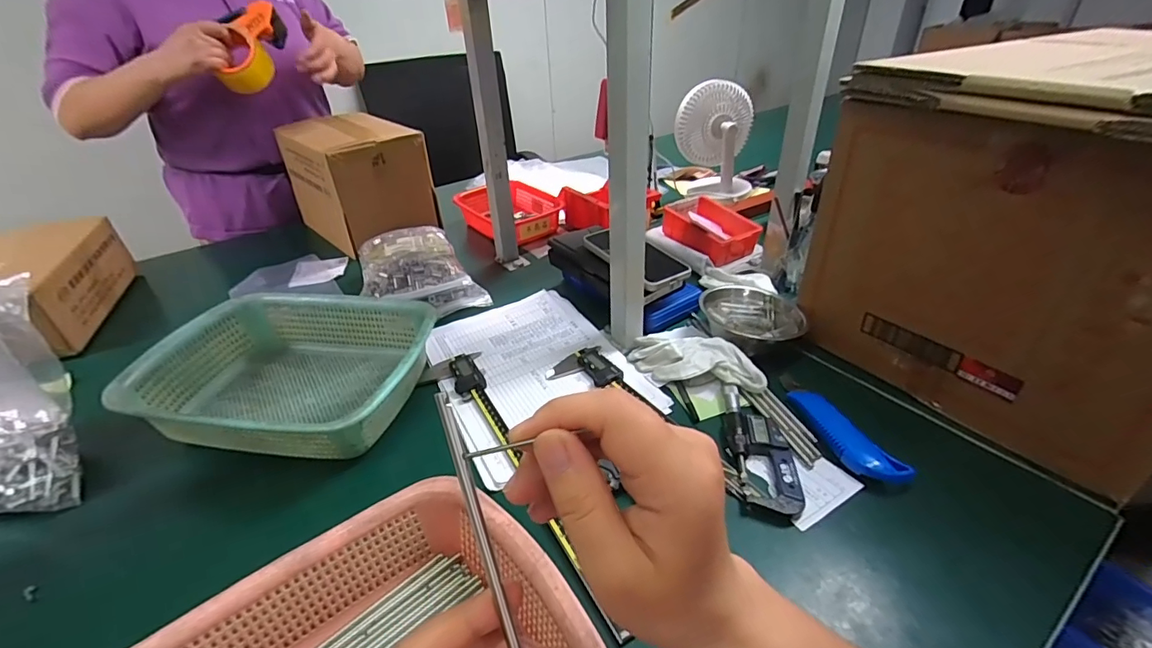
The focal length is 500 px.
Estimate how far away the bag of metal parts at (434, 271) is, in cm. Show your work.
Edges: (361, 294), (489, 294)
Physical size across the view ≈ 19.4 cm
Size in pixels = 489 - 361 = 128 px
Distance = focal length · physical size / size in pixels = 500 · 19.4 / 128 = 75.8 cm
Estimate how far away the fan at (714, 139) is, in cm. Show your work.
Edges: (717, 78), (713, 198)
Physical size across the view ≈ 24.3 cm
Size in pixels = √((717 - 713)² + (198 - 78)²) = 120 px
Distance = focal length · physical size / size in pixels = 500 · 24.3 / 120 = 101.2 cm
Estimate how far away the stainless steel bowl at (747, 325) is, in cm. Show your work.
Edges: (699, 305), (806, 331)
Physical size across the view ≈ 13.5 cm
Size in pixels = √((806 - 699)² + (331 - 305)²) = 110 px
Distance = focal length · physical size / size in pixels = 500 · 13.5 / 110 = 61.4 cm
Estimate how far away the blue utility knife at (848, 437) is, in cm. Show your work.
Edges: (780, 378), (911, 483)
Physical size across the view ≈ 16.8 cm
Size in pixels = √((911 - 780)² + (483 - 378)²) = 168 px
Distance = focal length · physical size / size in pixels = 500 · 16.8 / 168 = 50.0 cm
